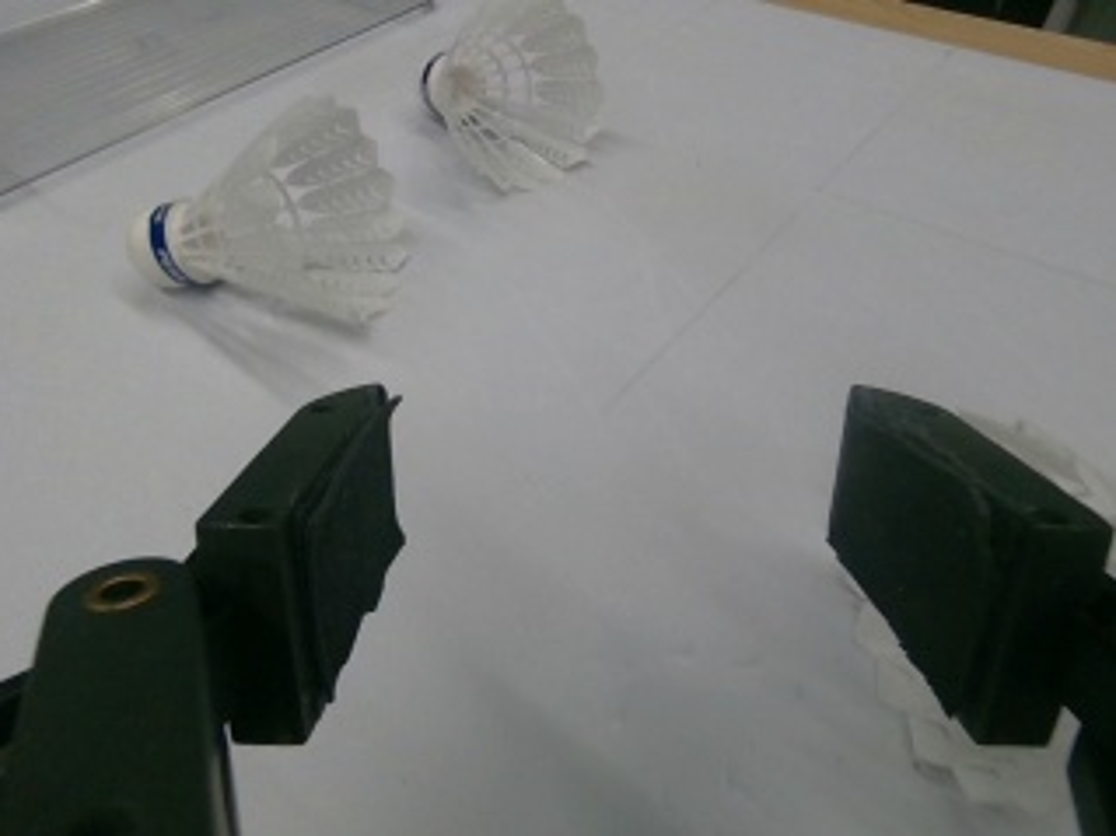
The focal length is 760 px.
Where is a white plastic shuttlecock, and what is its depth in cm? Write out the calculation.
Pixel: (285, 232)
Edge pixels: (231, 169), (338, 317)
Apparent span = sqrt((338 - 231)**2 + (317 - 169)**2) = 183 px
Actual span ~ 5.0 cm
Depth = focal length * actual span / apparent span = 760 * 5.0 / 183 = 20.8 cm
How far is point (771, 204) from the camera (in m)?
0.266
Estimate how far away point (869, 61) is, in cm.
34.3
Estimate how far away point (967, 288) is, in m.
0.234
